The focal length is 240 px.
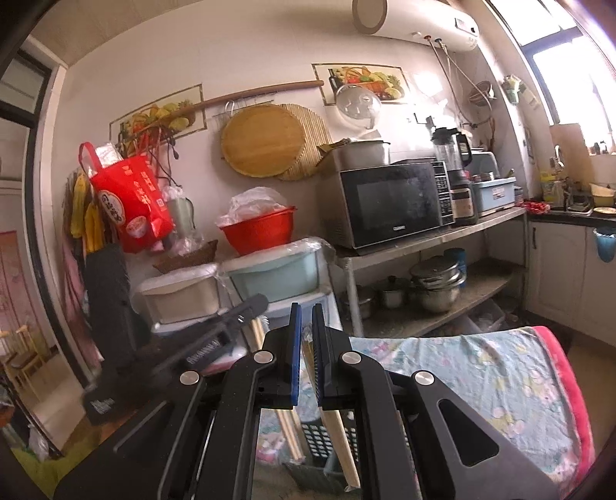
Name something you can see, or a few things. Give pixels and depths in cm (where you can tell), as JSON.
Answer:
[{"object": "basket", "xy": [321, 442], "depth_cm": 27.4}, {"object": "blanket-covered table", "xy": [500, 369]}]

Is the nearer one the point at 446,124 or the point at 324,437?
the point at 324,437

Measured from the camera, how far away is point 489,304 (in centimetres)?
97.1

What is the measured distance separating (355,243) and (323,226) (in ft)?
1.06

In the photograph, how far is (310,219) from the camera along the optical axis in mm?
1084

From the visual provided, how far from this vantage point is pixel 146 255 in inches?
36.86

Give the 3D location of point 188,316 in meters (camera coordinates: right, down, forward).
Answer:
(-0.422, 0.228, 0.759)

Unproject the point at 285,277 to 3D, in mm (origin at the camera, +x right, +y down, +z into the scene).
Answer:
(-66, 77, 759)

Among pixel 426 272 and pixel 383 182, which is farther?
pixel 426 272

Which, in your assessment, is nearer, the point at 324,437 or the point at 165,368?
the point at 165,368

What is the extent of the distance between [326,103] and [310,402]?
4.065ft

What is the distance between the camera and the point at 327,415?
11.6 cm

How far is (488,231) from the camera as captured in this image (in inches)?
49.05

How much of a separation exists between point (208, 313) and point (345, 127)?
104.6cm

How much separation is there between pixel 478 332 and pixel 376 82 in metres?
1.43

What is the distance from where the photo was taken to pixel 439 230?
0.82m

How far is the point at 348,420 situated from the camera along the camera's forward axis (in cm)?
25.1

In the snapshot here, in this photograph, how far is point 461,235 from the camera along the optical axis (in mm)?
804
